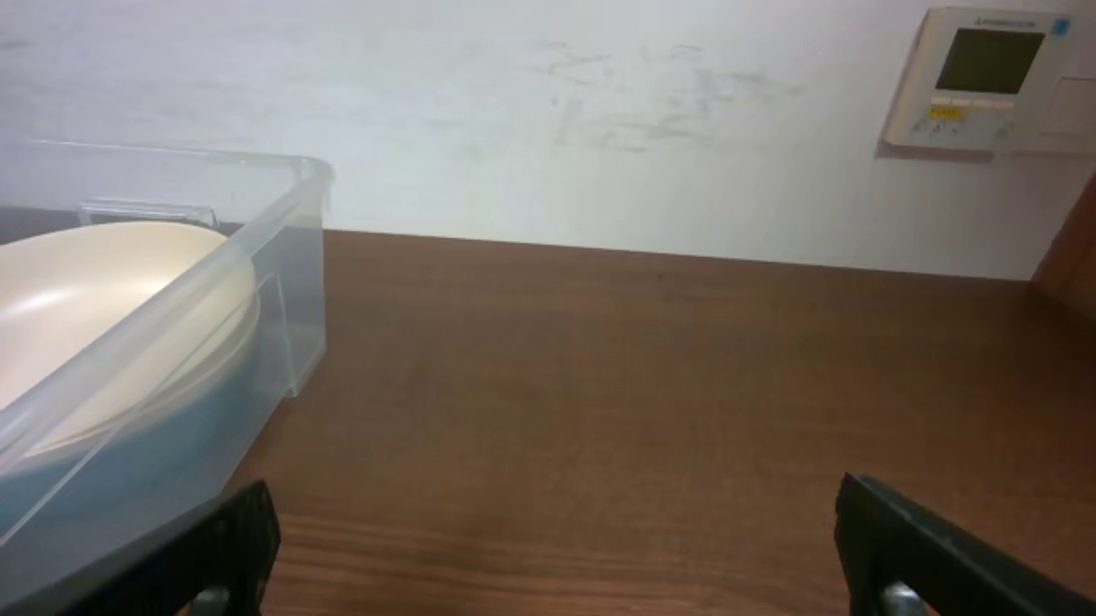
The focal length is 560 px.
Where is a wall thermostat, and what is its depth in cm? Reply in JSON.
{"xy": [983, 69], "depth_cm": 50.2}
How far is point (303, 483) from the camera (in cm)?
31.2
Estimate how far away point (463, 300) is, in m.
0.503
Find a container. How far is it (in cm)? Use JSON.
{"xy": [100, 485], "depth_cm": 21.1}
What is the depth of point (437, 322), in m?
0.468
